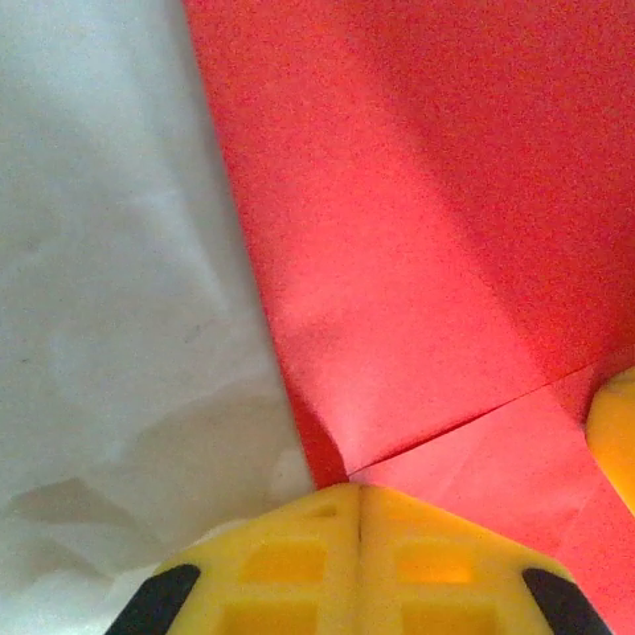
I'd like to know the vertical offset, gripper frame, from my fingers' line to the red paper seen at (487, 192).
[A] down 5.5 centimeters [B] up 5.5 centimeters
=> [B]
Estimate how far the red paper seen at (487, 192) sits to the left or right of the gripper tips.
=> right 1.9 centimeters
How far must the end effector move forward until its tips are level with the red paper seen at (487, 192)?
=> 1.1 centimeters
